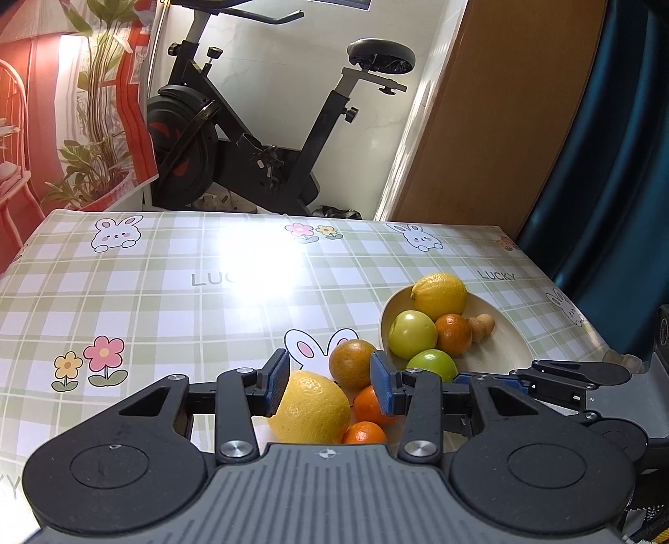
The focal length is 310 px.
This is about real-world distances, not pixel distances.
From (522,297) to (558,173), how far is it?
1.136ft

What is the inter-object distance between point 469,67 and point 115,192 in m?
1.021

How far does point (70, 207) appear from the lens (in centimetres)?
63.7

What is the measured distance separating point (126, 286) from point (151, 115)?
0.970m

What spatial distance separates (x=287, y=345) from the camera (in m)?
0.275

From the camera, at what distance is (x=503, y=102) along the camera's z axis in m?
0.482

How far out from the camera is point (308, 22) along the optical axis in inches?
34.30

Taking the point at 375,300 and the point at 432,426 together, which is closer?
the point at 432,426

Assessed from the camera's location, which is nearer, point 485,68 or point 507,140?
point 485,68

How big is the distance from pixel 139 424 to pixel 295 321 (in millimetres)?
240

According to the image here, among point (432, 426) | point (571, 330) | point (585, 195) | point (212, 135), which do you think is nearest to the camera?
point (432, 426)

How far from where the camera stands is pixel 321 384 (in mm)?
199

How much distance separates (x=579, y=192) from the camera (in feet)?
1.609

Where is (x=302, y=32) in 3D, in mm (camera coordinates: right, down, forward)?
(-94, -949, 901)

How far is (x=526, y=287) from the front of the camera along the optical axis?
17.94 inches

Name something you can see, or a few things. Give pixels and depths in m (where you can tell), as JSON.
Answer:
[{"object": "exercise bike", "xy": [240, 157]}, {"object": "yellow orange", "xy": [310, 408], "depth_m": 0.182}, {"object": "blue curtain", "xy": [606, 168]}]

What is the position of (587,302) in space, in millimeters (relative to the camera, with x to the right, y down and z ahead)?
(531, 40, 476)

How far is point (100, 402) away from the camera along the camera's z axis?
0.182m
